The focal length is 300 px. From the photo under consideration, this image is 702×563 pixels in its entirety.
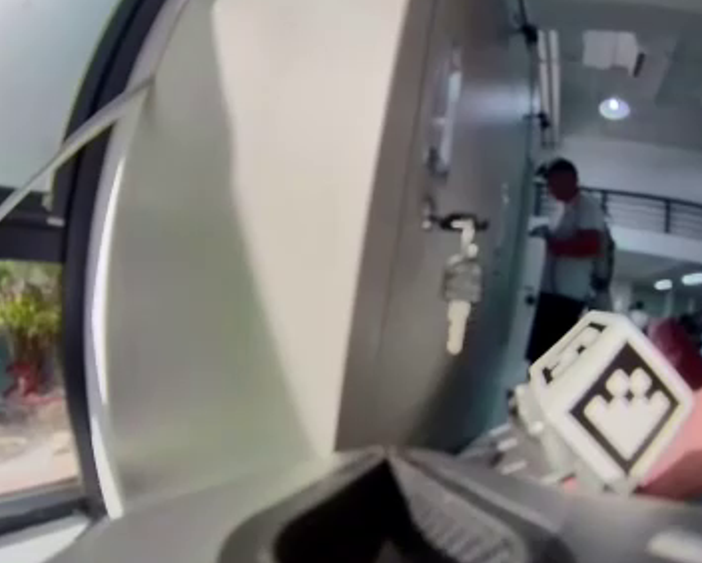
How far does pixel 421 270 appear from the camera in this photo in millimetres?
179

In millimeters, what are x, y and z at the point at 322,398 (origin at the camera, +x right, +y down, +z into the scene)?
(-14, 54, 133)

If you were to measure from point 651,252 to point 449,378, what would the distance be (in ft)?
22.724

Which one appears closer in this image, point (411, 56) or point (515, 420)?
point (411, 56)

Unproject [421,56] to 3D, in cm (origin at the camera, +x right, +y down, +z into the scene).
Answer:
(3.6, -12.4, 14.2)

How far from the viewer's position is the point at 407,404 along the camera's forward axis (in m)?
0.197

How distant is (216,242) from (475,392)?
44.6 cm

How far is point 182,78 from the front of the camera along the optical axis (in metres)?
0.255

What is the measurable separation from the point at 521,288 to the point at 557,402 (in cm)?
62.6

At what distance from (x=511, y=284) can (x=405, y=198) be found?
58.0 centimetres

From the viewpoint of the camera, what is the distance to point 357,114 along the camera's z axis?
0.132 metres

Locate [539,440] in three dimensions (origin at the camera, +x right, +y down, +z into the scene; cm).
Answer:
(11.1, 9.4, 14.3)

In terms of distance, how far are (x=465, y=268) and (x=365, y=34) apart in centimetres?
13.6

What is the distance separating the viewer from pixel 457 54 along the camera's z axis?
18.5 cm

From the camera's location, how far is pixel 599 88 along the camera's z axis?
3902mm

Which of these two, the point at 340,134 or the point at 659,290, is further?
the point at 659,290

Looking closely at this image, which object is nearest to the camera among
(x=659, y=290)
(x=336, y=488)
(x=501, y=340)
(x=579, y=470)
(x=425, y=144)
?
(x=336, y=488)

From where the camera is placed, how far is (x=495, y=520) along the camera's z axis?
4.7 cm

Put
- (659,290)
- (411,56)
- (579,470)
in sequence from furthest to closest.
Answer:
(659,290)
(411,56)
(579,470)

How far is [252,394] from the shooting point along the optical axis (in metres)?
0.160

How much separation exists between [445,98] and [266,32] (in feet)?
0.454

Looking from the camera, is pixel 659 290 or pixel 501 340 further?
pixel 659 290

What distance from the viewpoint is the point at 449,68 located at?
176 mm
